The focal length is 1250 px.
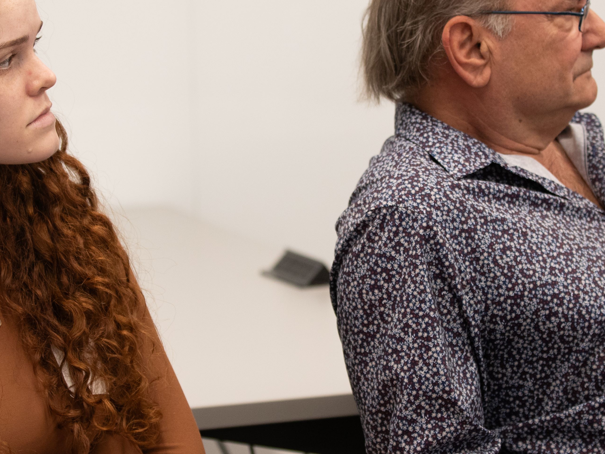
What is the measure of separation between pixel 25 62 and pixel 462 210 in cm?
53

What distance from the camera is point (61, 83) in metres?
3.51

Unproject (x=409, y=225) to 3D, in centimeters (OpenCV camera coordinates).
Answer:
(12, 0, 143)

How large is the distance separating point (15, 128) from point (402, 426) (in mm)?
535

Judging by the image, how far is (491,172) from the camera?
1.55m

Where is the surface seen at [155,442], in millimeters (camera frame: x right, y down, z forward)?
(-167, 243, 1407)

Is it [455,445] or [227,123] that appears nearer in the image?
[455,445]

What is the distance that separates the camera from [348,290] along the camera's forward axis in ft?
4.78

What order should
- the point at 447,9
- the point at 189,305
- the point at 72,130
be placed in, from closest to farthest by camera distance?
the point at 447,9 < the point at 189,305 < the point at 72,130

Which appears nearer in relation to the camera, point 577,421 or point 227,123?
point 577,421

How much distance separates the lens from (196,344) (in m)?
2.10

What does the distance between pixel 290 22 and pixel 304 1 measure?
75 mm

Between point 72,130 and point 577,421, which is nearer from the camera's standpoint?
point 577,421

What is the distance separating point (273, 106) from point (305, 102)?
0.10m

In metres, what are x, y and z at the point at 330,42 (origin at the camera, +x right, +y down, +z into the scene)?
(0.08, -0.55, 3.74)

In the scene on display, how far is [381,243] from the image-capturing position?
1.43 metres

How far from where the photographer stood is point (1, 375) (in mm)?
1340

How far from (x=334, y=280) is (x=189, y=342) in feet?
2.21

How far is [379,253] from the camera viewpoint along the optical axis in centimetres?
143

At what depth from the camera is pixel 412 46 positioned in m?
1.65

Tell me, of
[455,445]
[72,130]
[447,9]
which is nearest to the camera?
[455,445]

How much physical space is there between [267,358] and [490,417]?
590 mm

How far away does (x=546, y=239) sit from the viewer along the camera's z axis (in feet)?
4.89
